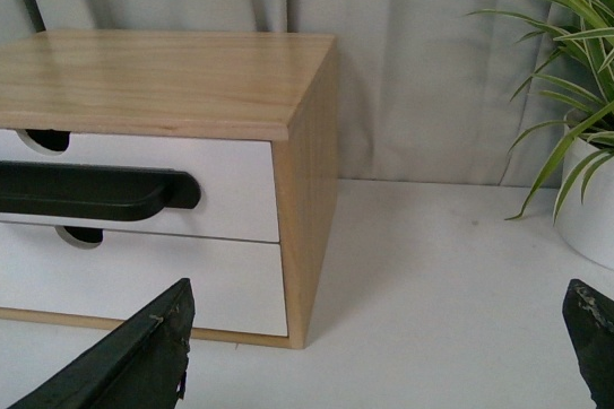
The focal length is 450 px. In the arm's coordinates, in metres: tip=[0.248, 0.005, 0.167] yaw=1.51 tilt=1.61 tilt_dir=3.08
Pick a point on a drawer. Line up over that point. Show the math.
Drawer: pixel (236, 177)
Where the gripper would land: below the picture
Gap right in the picture ≈ -0.071 m
Gap up in the picture ≈ 0.187 m
Picture right, in the arm's axes = (cos(yaw), sin(yaw)) = (cos(1.51), sin(1.51)) = (0.061, 0.998)
Picture up, in the arm's axes = (-sin(yaw), cos(yaw)) = (-0.998, 0.061)
Move = gap right × picture right + gap up × picture up = -0.071 × (0.061, 0.998) + 0.187 × (-0.998, 0.061) = (-0.191, -0.059) m
Target = tip + move = (0.248, 0.005) + (-0.191, -0.059) = (0.057, -0.054) m
Distance to move = √((-0.191)² + (-0.059)²) = 0.200 m
Already lined up (within 0.02 m)? 0.200 ≥ 0.02, so no
